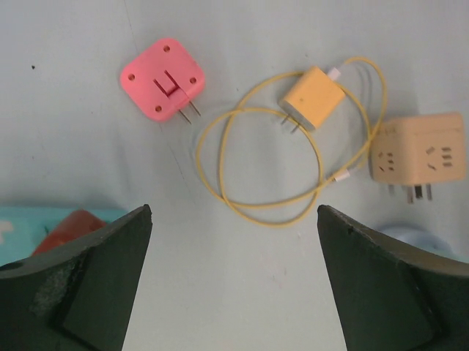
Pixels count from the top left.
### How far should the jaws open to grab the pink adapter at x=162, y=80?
I'd put it at 2.5 inches.

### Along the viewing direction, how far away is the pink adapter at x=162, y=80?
Looks like 10.0 inches.

